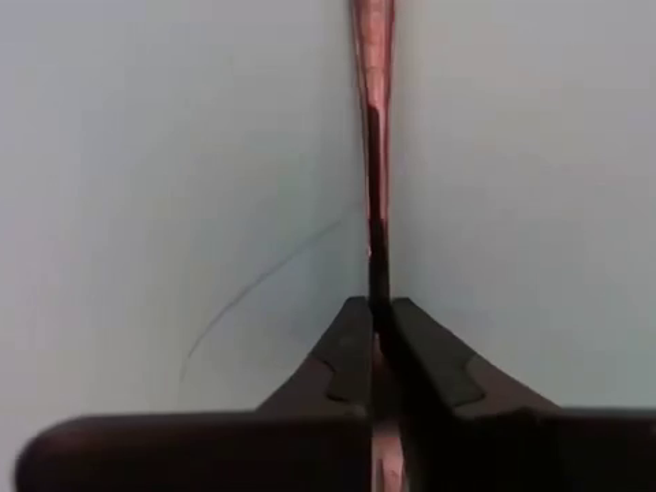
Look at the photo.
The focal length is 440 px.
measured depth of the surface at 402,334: 0.084m
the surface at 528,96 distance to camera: 0.093m
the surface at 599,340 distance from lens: 0.105m
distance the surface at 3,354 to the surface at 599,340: 0.141m
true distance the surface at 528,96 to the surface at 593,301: 0.050m
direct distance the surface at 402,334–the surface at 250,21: 0.069m
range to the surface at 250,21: 0.089m
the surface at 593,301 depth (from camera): 0.103m
